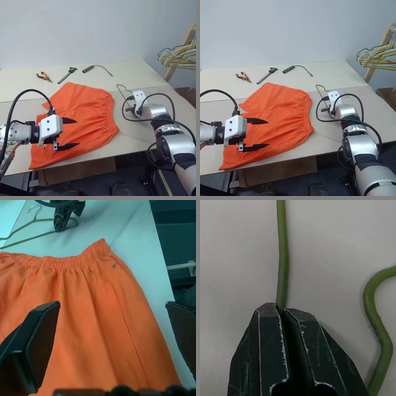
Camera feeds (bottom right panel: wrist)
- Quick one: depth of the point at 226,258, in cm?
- Looks like 11.1 cm.
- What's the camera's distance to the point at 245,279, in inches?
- I'd say 4.3 in.
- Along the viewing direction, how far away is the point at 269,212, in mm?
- Looks like 120 mm.
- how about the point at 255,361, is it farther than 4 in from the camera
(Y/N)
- N
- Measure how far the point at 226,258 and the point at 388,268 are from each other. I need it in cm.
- I get 7.1 cm.
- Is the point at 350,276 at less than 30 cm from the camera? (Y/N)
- Y
